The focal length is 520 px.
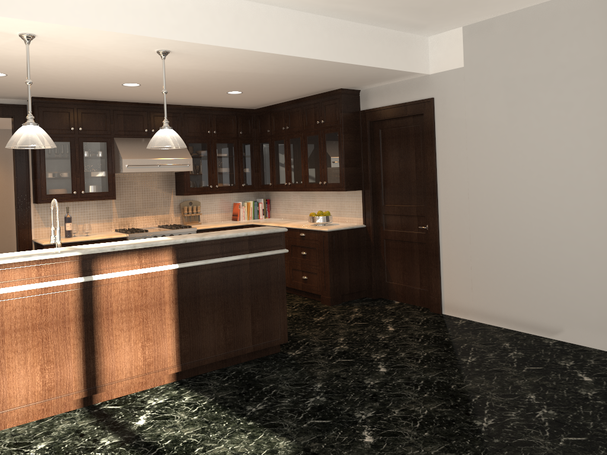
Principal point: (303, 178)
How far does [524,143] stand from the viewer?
4.82 metres

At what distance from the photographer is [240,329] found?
14.1 feet

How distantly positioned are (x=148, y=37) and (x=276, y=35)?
3.72ft

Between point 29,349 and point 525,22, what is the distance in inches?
188

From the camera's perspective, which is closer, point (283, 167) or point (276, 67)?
point (276, 67)

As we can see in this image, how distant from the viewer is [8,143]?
3520 millimetres

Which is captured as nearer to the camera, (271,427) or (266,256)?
(271,427)

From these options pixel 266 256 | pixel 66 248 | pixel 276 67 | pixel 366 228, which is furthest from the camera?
pixel 366 228

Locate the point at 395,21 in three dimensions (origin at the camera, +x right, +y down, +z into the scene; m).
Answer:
(0.89, -1.51, 5.03)

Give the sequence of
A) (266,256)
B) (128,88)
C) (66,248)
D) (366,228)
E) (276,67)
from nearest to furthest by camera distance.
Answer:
1. (66,248)
2. (266,256)
3. (276,67)
4. (128,88)
5. (366,228)

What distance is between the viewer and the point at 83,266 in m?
3.57

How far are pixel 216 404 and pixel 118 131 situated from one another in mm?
4189

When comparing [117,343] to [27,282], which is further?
[117,343]

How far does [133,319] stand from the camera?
376 centimetres

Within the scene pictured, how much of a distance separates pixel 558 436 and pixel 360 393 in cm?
126

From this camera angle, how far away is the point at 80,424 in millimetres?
3354

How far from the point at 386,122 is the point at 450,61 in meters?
1.14

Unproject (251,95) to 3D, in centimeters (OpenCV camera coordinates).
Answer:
(-66, -105, 660)

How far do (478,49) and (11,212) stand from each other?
830 centimetres

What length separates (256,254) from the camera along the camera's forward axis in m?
4.37

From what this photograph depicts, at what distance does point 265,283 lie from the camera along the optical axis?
175 inches

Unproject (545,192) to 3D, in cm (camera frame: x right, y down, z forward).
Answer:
(217, 13, 468)

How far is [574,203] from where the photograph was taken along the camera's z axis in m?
4.48
